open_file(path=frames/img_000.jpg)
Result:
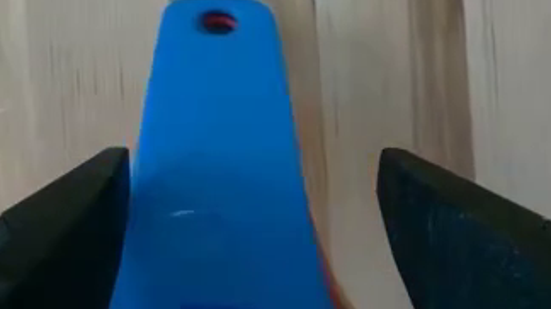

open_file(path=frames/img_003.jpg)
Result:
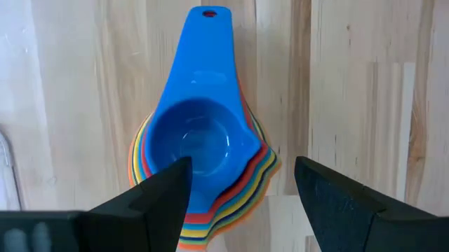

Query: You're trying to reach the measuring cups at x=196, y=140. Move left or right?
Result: Easy: left.
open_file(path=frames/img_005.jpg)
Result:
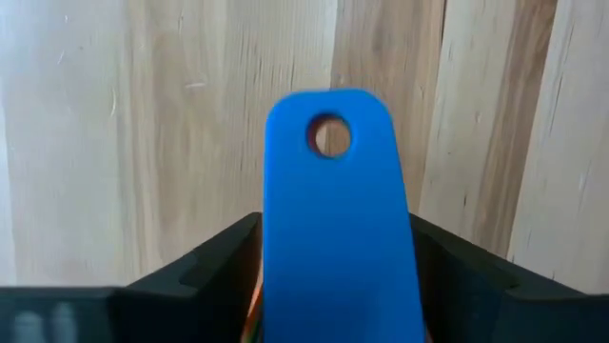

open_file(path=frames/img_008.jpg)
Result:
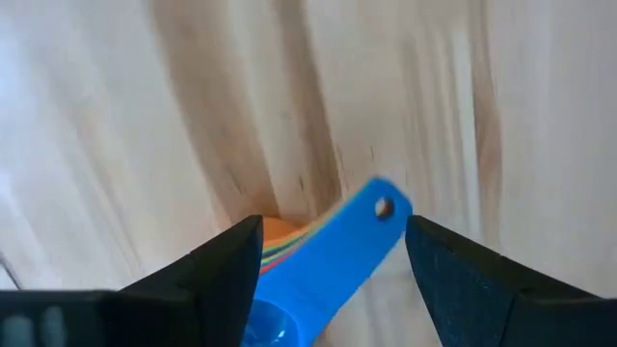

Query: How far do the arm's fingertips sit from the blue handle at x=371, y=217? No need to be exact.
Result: It measures 4 cm.
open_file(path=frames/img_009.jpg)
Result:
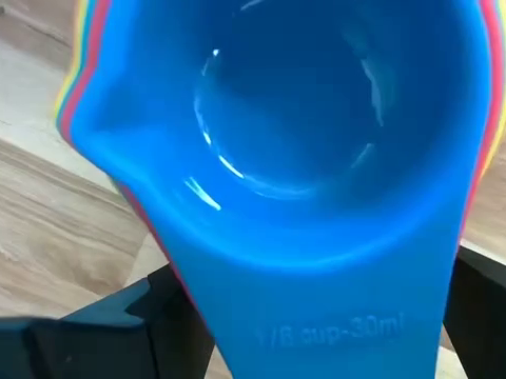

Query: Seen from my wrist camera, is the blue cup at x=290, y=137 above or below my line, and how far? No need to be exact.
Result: Looks like 3 cm up.
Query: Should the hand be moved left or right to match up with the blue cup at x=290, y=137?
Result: I'd say left.
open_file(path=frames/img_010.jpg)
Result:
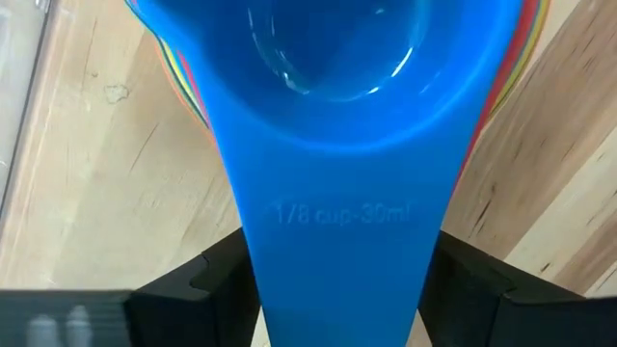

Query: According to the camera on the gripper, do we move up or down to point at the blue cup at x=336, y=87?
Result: Go up to aim at the blue cup at x=336, y=87.
